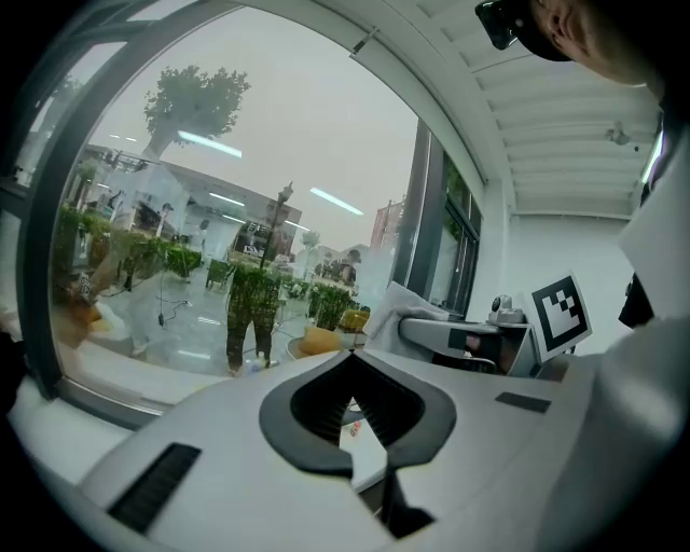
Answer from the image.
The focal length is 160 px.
Query: Figure out whether the spot at 283,343 or the spot at 339,239 is nearer the camera.
Result: the spot at 283,343
Query: Estimate the distance between the camera and the spot at 345,135.
Result: about 834 millimetres
Query: what depth is the spot at 242,154 at
Result: about 571 millimetres
Query: Is the spot at 317,182 less than 400 millimetres away from where the picture was taken?
Result: no
Query: How far does the spot at 220,235 lie from the point of view of this shot?
Result: about 573 millimetres
